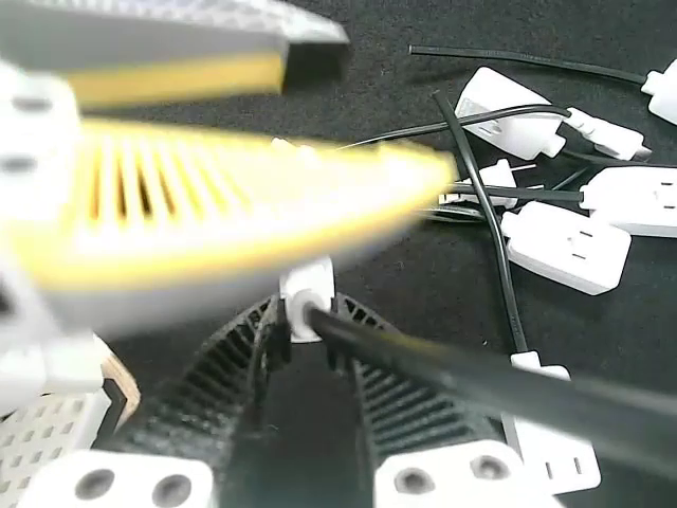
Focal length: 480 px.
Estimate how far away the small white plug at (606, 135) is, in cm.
22.4
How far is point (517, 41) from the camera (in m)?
0.283
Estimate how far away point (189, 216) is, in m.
0.062
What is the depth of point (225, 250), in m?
0.061
